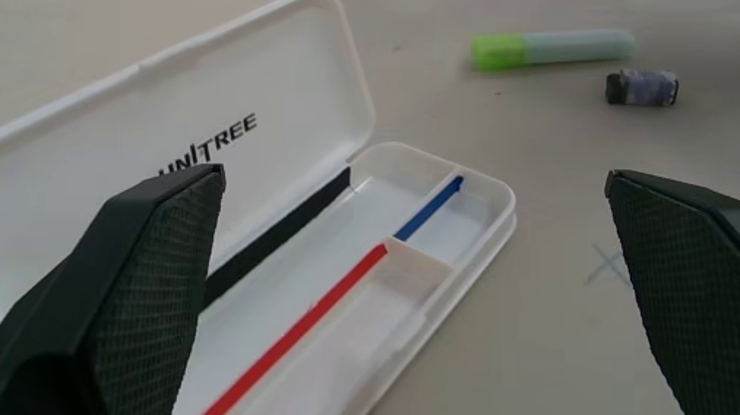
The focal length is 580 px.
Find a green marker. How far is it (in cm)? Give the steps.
Position in the image: (496, 53)
Edges: (472, 54), (634, 40)
Span in pixels = sqrt((634 - 472)^2 + (54 - 40)^2) = 163 px
Real span ≈ 11.1 cm
Distance from the camera = focal length * real span / span in pixels = 580 * 11.1 / 163 = 39.5 cm
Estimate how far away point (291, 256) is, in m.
0.266
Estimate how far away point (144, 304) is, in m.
0.069
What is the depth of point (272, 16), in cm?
24.9
